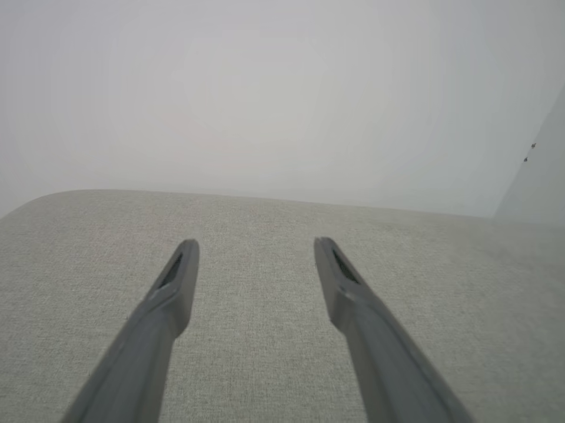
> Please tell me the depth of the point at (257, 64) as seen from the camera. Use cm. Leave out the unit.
55.1
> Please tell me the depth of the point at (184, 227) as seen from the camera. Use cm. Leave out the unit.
38.3
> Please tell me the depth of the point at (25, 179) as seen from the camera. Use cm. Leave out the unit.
58.8
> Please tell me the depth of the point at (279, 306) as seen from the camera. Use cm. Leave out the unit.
27.8
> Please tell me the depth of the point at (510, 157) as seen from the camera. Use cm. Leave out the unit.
73.5
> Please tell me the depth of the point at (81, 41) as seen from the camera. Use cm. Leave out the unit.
48.4
